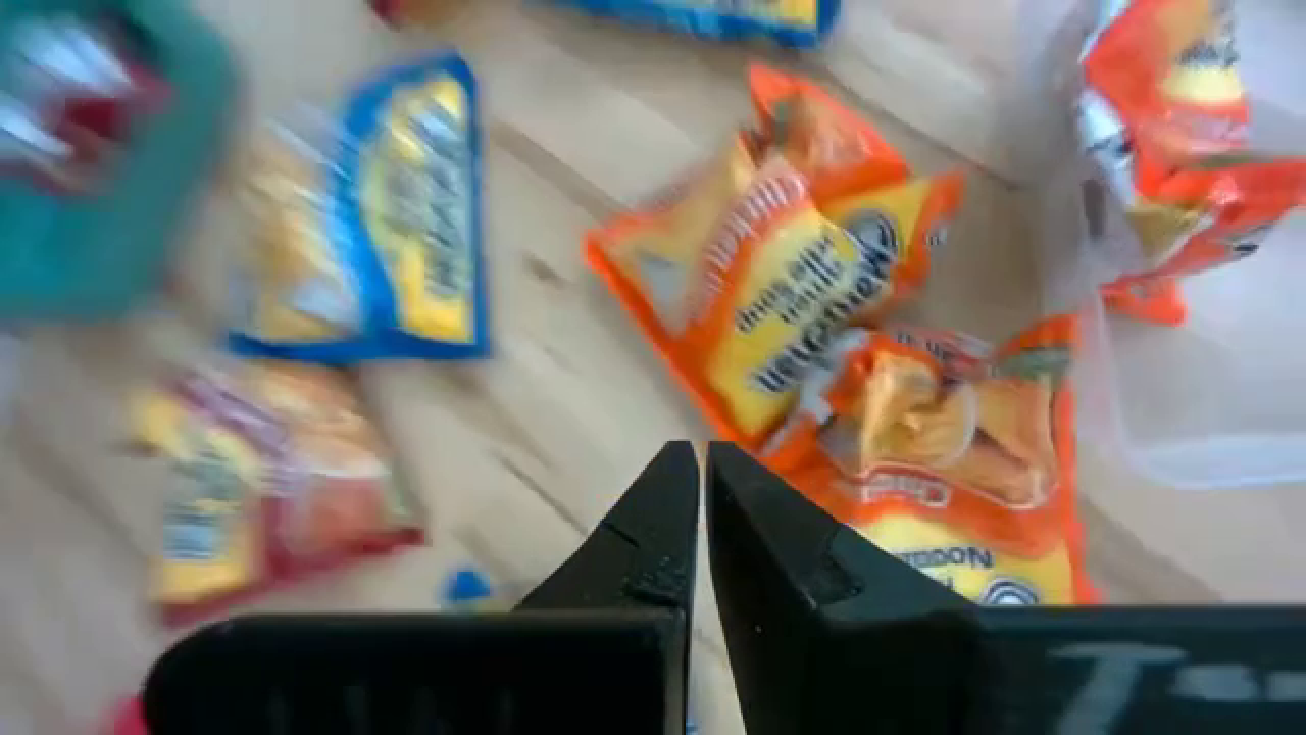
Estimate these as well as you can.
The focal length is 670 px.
Query: If the orange noodle packet near <768, 256> and the blue-and-yellow noodle packet near <360, 276> were both pushed leftward across the camera's view, which of the blue-and-yellow noodle packet near <360, 276> or the orange noodle packet near <768, 256> would be in the lead?
Result: The blue-and-yellow noodle packet
Query: Tapping the blue-and-yellow noodle packet near <360, 276> on its left side as the camera sees it: will that move the blue-and-yellow noodle packet near <360, 276> away from the orange noodle packet near <768, 256>?
Result: No
